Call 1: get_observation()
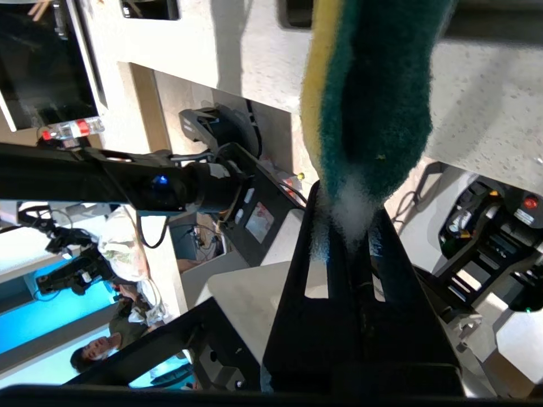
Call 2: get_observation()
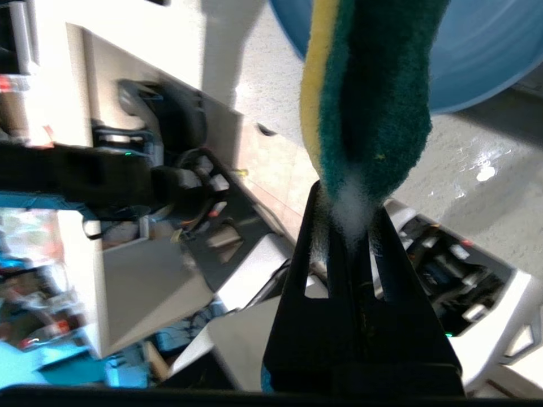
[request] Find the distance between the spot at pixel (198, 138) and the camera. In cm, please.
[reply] 212.2 cm.
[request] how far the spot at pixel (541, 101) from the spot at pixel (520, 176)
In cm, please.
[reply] 5.7 cm.
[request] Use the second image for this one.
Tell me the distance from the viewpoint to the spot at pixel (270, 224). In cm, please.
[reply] 55.1 cm.
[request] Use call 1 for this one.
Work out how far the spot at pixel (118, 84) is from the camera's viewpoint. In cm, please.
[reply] 113.6 cm.
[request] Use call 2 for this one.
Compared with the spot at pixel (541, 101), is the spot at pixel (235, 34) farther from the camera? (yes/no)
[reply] Yes.
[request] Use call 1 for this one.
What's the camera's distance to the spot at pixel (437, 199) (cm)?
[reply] 103.9 cm.
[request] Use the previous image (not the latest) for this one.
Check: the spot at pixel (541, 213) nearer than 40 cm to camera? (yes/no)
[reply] No.
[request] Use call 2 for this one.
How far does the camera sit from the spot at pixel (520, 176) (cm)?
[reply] 26.9 cm.
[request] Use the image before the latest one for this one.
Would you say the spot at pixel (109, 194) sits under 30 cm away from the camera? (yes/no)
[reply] No.
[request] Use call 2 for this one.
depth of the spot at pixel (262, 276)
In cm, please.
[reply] 54.4 cm.
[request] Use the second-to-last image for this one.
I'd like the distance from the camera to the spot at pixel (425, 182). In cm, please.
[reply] 106.8 cm.
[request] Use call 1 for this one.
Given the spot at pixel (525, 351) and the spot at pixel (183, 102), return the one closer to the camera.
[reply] The spot at pixel (525, 351).
